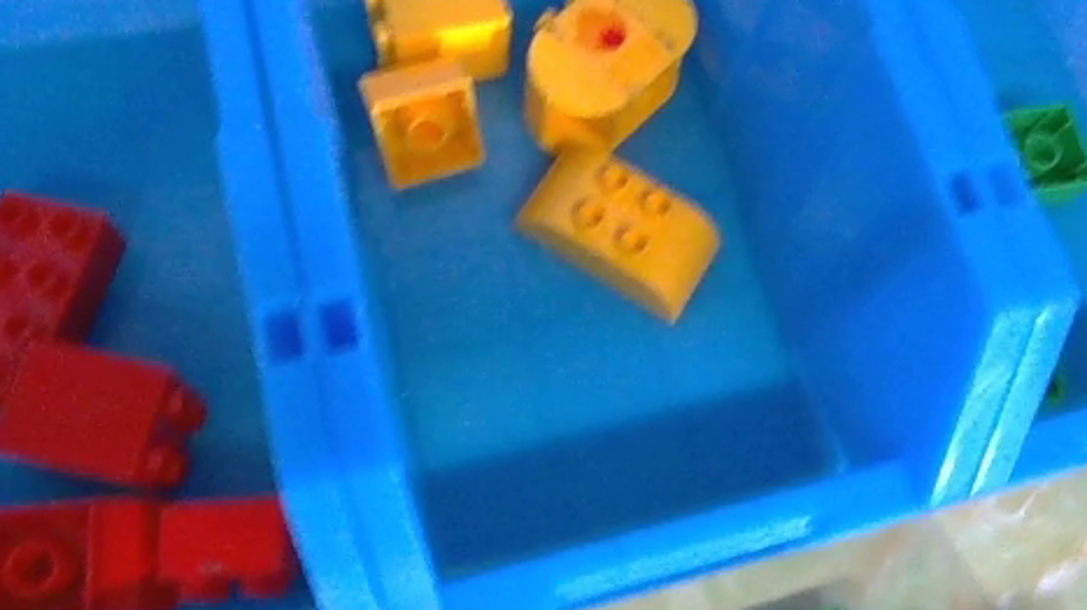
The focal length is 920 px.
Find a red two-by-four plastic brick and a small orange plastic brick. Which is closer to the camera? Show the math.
Red two-by-four plastic brick: pixel (61, 564), depth: about 24.1 cm
Small orange plastic brick: pixel (599, 210), depth: about 29.2 cm
Depths: 24.1 < 29.2
Closer to the camera: red two-by-four plastic brick
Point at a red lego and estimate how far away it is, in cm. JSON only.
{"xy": [40, 268], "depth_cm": 26.6}
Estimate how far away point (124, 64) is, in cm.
30.8
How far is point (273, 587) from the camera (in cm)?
24.8
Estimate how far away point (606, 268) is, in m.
0.297
